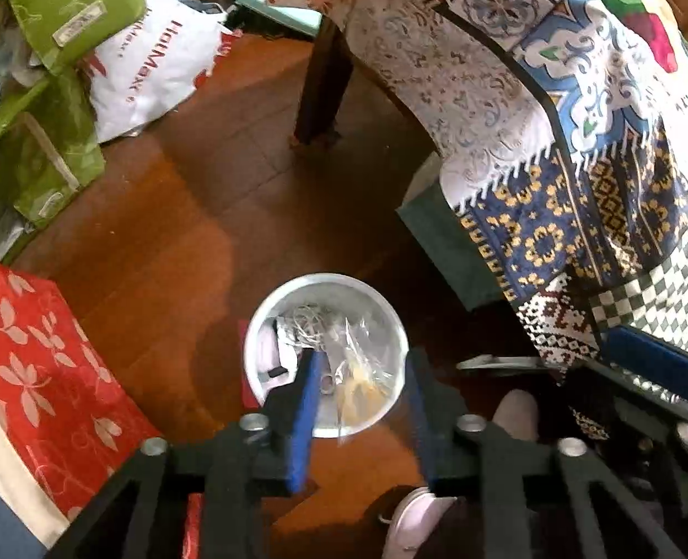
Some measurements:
**Question:** Which is farther away in this picture, pixel (428, 7) or pixel (78, 192)?
**Answer:** pixel (78, 192)

**Question:** I'd like the distance from the camera to pixel (392, 12). Answer in metres.
**Answer:** 0.236

**Question:** So which is further, pixel (337, 60) or pixel (557, 80)?
**Answer:** pixel (337, 60)

**Question:** How far back from the lens is pixel (277, 55)? Answer in metres.
**Answer:** 0.639

